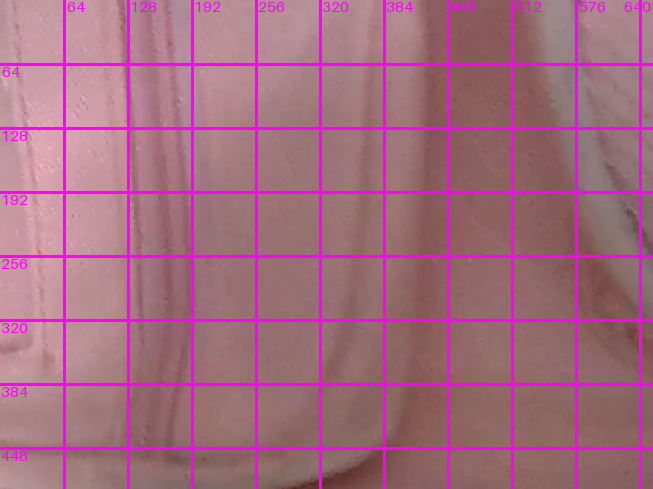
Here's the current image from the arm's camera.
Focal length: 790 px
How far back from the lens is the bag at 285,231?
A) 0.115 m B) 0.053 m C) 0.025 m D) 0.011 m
A
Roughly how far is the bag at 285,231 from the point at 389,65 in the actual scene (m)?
0.027 m
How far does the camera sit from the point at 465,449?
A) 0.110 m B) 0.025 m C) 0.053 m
A
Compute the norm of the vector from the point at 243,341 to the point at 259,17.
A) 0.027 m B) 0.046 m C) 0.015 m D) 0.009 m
B
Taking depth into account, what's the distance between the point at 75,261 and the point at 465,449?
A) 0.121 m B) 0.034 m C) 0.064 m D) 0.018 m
C
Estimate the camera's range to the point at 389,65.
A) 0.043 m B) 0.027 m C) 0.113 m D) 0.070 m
C
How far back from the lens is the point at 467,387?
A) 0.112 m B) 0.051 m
A
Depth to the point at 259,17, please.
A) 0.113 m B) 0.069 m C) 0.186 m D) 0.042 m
A
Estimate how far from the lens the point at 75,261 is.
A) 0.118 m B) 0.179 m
A
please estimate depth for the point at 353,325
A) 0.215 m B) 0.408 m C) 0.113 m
C
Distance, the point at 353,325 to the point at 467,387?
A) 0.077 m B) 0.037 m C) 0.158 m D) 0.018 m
D
